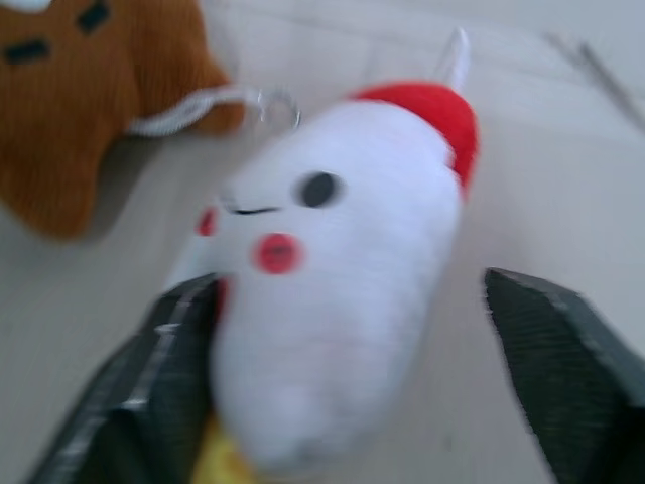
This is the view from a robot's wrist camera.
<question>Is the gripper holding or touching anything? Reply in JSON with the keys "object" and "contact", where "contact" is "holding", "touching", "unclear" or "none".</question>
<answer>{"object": "white plush", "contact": "unclear"}</answer>
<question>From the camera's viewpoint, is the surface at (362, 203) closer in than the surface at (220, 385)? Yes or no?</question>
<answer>No.</answer>
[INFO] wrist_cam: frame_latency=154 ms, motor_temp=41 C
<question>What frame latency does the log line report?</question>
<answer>154 ms</answer>
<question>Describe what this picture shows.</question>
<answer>A blurry close-up shows soft toys lying on a pale surface, with the dark fingers of a gripper reaching in around one of them.</answer>
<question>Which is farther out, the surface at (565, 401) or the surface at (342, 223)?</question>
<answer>The surface at (342, 223).</answer>
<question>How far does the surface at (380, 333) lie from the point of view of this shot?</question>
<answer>82 millimetres.</answer>
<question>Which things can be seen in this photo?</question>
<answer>A white plush with a red top, a brown plush, something yellow, and two dark gripper fingers over a pale surface.</answer>
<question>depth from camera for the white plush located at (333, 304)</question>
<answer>79 millimetres.</answer>
